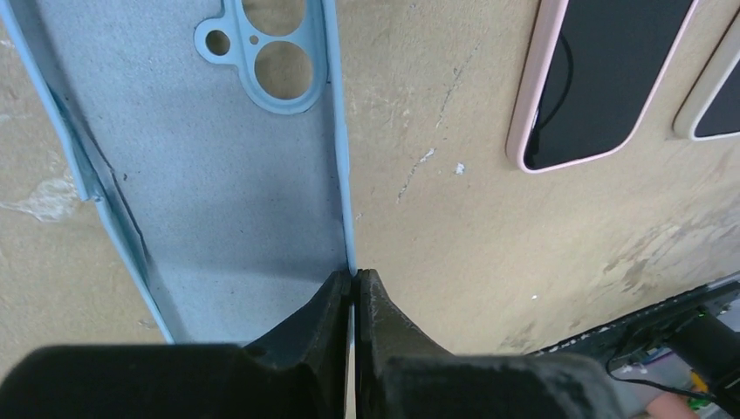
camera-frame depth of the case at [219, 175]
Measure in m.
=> 0.132 m
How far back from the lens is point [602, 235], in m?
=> 0.275 m
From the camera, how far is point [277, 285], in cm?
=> 17.0 cm
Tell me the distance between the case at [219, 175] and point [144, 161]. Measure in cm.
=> 2.3 cm
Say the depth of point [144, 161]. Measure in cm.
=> 12.1 cm
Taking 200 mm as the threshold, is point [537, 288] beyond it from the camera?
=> yep
